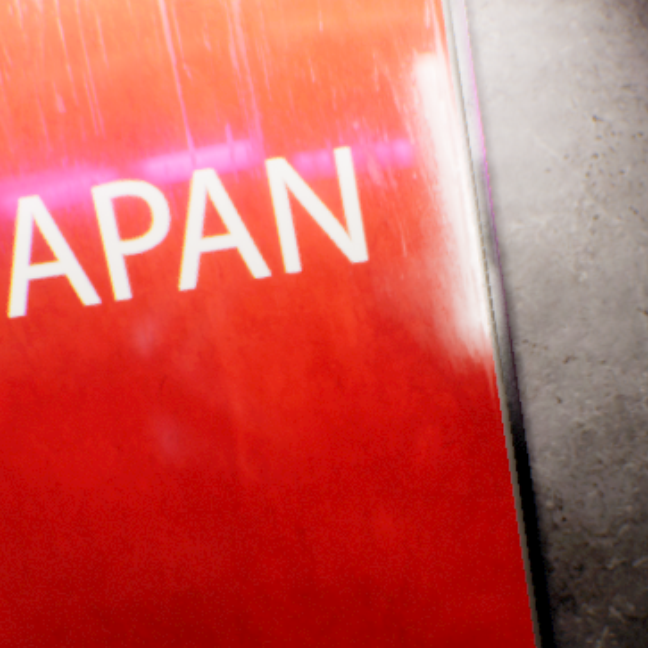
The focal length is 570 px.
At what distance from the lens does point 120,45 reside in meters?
2.60

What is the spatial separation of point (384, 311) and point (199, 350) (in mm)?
811

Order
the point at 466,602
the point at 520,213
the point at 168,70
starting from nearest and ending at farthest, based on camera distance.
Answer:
the point at 466,602, the point at 168,70, the point at 520,213

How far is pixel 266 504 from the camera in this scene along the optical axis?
2.53 metres

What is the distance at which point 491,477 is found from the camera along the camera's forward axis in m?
2.39

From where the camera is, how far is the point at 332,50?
8.14 feet

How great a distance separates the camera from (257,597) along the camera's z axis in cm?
254

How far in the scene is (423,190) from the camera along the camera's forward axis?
2.43 metres

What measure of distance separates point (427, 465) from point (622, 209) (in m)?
1.78

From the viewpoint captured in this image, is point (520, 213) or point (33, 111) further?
point (520, 213)

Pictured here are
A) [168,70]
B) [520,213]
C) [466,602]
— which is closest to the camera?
[466,602]

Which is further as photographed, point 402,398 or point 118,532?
point 118,532

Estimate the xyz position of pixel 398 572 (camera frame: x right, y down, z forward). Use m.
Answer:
(0.34, 1.12, 2.45)

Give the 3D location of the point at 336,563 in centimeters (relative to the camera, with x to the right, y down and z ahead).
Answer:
(7, 108, 249)

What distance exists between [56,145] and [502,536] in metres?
2.51

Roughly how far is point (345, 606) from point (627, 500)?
5.60 ft

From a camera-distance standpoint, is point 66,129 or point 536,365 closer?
point 66,129

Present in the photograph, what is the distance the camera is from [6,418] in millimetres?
2687

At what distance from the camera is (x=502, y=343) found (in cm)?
241

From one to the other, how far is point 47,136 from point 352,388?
63.3 inches

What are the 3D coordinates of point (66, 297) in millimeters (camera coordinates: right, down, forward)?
(-1046, -90, 2645)

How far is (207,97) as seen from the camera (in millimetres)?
2554

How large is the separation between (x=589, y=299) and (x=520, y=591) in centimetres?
159
